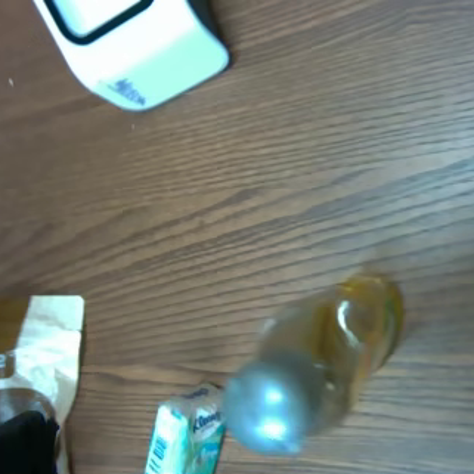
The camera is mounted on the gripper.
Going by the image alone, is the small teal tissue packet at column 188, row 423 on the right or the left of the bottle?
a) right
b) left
b) left

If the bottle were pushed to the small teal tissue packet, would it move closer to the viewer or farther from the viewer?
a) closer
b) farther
b) farther

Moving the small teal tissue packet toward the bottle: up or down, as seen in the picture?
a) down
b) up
b) up

